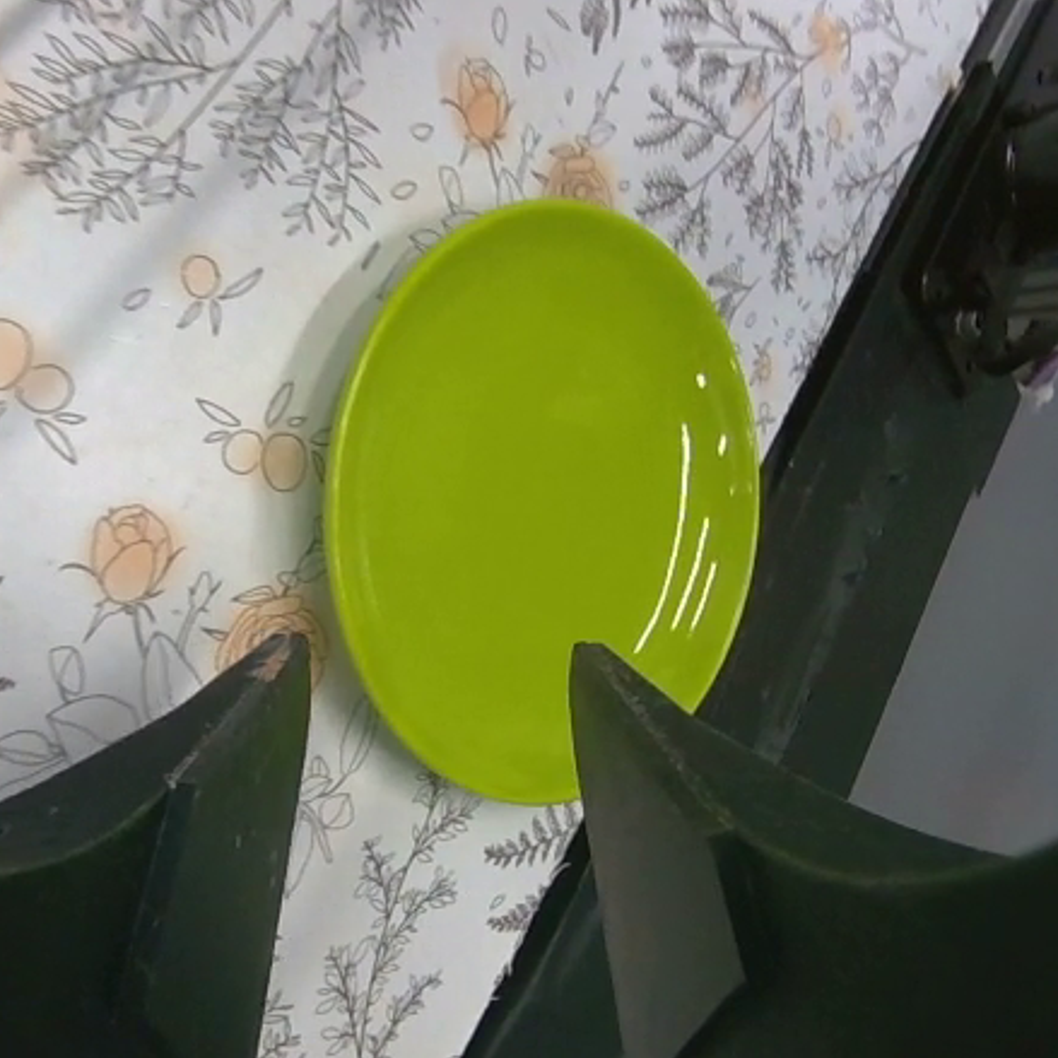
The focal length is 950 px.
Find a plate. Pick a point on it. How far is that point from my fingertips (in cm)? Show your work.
Where the fingertips would meet: at (437, 660), depth ≈ 14.9 cm
Plate: at (543, 488), depth ≈ 24.7 cm
Forward = object depth - fingertip depth = 24.7 - 14.9 = 9.8 cm
Right of the fingertips ≈ 2.7 cm
Down from the fingertips ≈ -3.3 cm
Total distance = √(forward² + right² + down²) = √(9.8² + 2.7² + (-3.3)²) = 10.7 cm
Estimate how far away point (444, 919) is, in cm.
24.4
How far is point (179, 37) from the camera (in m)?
0.185
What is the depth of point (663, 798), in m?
0.087
